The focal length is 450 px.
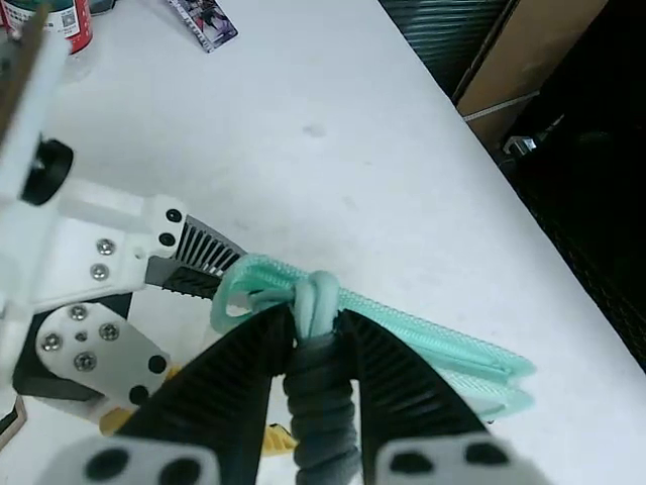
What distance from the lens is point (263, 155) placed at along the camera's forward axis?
0.439 m

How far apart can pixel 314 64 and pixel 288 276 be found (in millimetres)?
434

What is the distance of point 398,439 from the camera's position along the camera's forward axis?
0.081 metres

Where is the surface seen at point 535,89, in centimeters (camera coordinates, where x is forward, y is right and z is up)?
(142.9, 63.4, 47.9)

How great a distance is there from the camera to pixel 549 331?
1.491 ft

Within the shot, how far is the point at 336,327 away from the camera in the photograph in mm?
127

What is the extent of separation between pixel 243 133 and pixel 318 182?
86 millimetres

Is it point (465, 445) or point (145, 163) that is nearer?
point (465, 445)

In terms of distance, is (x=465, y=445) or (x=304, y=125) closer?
(x=465, y=445)

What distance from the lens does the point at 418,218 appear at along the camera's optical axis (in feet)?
1.531

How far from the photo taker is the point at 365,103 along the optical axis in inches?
20.47

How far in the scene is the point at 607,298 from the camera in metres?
0.639

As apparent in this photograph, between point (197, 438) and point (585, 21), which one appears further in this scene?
point (585, 21)

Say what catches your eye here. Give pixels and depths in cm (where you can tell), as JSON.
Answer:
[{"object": "cardboard box", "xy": [525, 52], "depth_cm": 118.9}, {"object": "red can", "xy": [66, 24], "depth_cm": 35.3}, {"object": "knotted zip cord", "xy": [318, 293]}, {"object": "small packet", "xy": [207, 20], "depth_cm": 47.9}]

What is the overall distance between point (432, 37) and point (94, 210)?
116.2 centimetres

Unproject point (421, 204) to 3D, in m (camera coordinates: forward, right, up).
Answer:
(0.477, 0.093, 0.040)

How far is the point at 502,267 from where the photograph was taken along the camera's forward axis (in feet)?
1.554

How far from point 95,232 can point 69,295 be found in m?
0.022
